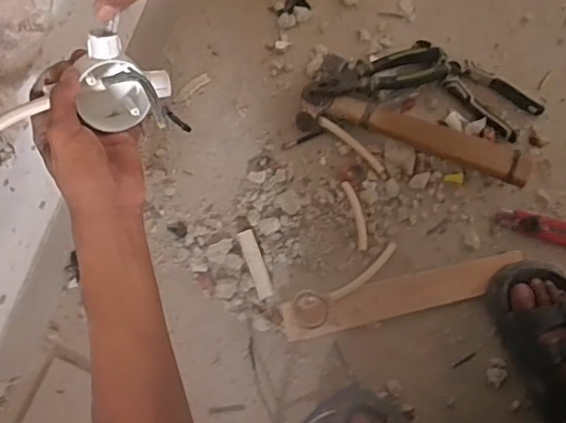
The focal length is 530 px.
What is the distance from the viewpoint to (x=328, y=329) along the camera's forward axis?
650 mm

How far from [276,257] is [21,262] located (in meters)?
0.291

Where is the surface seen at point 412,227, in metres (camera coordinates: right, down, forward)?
(0.168, 0.021, 0.687)

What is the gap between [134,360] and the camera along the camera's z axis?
1.261 feet

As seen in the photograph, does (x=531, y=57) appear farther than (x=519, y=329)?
Yes

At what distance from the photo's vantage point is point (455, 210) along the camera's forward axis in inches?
27.06

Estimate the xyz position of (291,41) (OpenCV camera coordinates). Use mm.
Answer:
(11, -238, 737)

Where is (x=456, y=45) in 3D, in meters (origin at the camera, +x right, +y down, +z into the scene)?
(0.245, -0.234, 0.739)

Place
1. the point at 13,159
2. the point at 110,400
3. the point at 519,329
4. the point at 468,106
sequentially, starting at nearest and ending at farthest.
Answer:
the point at 110,400, the point at 13,159, the point at 519,329, the point at 468,106

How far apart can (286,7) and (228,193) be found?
280 millimetres

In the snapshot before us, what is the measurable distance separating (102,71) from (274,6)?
37.7 centimetres

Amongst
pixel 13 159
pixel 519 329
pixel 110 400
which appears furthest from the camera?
pixel 519 329

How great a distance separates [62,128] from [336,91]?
14.80 inches

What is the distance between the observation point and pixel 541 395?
612mm

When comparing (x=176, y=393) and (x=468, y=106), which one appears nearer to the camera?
(x=176, y=393)

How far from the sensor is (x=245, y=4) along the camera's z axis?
0.746m

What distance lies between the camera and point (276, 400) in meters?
0.644

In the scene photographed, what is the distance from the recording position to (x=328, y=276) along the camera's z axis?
26.84 inches

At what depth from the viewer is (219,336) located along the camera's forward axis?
65.9 cm

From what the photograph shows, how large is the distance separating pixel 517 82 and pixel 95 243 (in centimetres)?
59.6

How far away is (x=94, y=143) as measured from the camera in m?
0.393

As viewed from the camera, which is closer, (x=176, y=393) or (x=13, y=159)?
(x=176, y=393)

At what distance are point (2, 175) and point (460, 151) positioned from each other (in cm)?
49.9
